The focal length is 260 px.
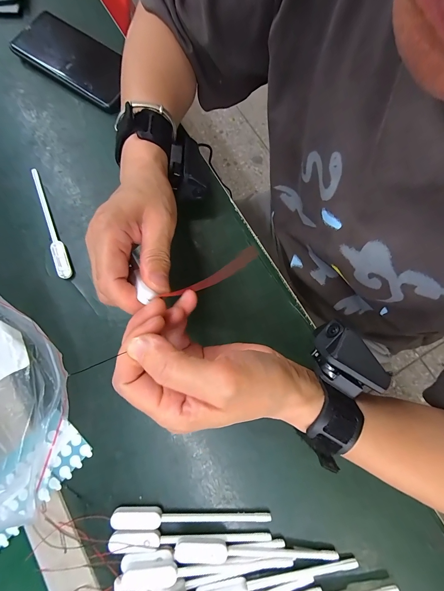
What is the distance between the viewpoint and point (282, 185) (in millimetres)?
340

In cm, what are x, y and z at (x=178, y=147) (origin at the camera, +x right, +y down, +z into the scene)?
(-4.5, -15.3, 27.2)

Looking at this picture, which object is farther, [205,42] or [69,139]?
[69,139]

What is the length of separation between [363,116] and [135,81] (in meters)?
0.233

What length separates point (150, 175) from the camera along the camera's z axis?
21.7 cm

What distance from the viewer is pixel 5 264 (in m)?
0.296

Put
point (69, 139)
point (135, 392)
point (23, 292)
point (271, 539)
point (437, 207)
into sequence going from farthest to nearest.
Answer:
point (69, 139) > point (23, 292) > point (271, 539) > point (437, 207) > point (135, 392)

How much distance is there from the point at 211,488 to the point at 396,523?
0.587 feet

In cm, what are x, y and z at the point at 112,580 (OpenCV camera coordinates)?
(-9.6, 25.1, 23.2)

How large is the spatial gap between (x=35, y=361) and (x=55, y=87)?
0.341 metres

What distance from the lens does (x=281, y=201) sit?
0.358m

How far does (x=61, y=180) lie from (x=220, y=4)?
0.785 ft

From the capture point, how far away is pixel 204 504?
253 millimetres

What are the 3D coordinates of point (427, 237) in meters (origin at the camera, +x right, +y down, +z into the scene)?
(0.160, -0.045, 0.205)

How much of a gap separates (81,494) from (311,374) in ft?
0.811

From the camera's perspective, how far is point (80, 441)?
261mm

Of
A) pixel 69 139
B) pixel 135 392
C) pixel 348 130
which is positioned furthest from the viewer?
pixel 69 139

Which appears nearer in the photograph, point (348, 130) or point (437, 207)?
point (437, 207)

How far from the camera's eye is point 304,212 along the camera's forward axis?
12.72 inches

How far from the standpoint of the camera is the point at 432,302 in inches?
9.40

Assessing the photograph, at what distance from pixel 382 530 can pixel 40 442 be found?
34.0cm

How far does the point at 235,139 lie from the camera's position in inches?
46.15

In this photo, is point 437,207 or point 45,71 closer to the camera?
point 437,207
